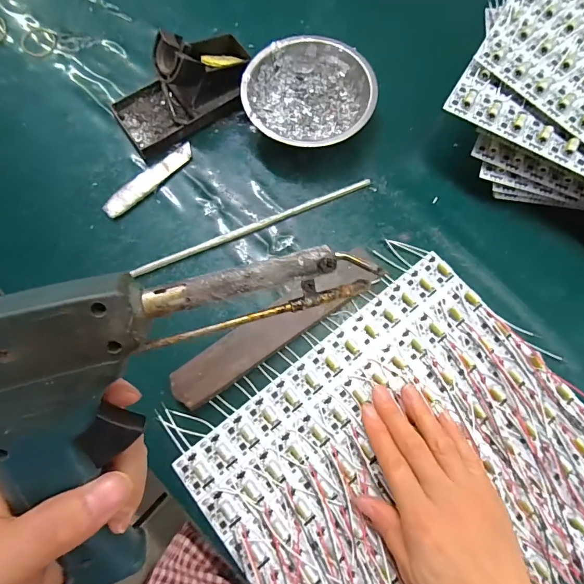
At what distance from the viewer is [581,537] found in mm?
286

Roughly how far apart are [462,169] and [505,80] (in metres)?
0.082

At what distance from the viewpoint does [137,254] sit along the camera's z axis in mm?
356

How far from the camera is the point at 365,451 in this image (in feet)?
0.991

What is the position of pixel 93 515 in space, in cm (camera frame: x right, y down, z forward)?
(-8.1, 9.2, 15.8)

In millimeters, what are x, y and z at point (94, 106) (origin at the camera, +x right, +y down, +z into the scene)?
(-206, -194, 402)

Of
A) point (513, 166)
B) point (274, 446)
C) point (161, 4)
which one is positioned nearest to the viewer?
point (274, 446)

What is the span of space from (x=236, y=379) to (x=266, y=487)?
8.6 cm

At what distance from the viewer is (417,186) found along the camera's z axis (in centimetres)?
38.0

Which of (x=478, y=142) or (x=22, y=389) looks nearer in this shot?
(x=22, y=389)

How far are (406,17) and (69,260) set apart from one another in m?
0.459

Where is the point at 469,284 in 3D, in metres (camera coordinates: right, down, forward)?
(0.163, -0.007, 0.352)

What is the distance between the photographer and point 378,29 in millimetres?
450

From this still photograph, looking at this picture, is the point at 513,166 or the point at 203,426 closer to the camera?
the point at 203,426

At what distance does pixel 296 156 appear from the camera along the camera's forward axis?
39.0cm

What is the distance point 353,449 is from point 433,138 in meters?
0.315

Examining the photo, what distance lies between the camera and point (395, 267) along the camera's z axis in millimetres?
354

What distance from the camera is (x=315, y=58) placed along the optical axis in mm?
398

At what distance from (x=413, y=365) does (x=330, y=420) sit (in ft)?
0.275

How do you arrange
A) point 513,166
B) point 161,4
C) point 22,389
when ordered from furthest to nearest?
1. point 161,4
2. point 513,166
3. point 22,389

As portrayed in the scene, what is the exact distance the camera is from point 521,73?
0.323 metres

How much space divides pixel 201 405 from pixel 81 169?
261 mm

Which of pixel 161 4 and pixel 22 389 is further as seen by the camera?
pixel 161 4
